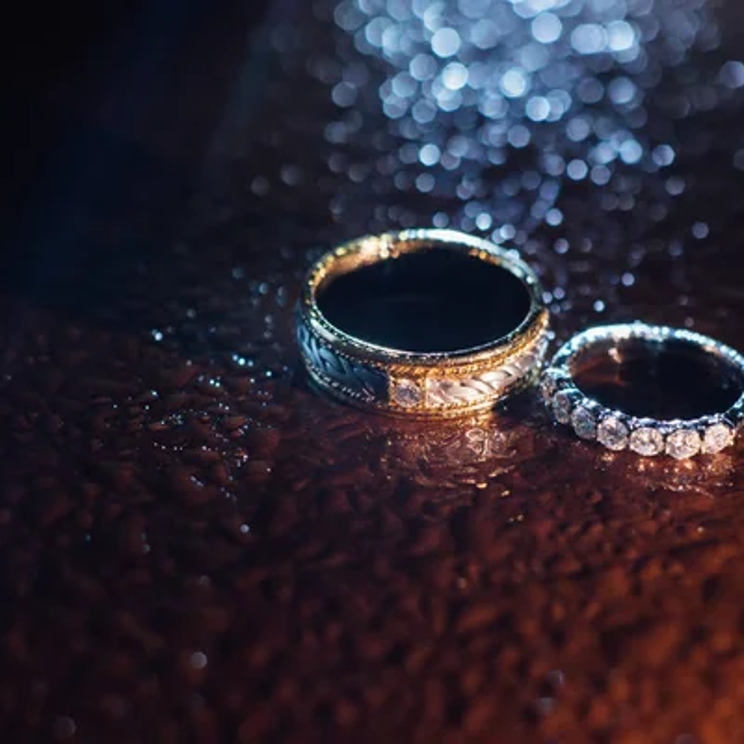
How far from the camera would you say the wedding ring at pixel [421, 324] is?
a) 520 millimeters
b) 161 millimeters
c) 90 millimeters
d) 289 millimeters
b
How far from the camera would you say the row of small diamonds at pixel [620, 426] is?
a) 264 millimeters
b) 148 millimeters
b
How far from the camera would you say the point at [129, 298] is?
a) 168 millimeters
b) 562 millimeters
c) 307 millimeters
a
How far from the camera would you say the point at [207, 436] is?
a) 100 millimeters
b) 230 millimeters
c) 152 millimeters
c
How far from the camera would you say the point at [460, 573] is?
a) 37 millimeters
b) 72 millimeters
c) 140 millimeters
c
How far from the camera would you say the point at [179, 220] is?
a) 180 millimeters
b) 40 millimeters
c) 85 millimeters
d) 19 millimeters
a
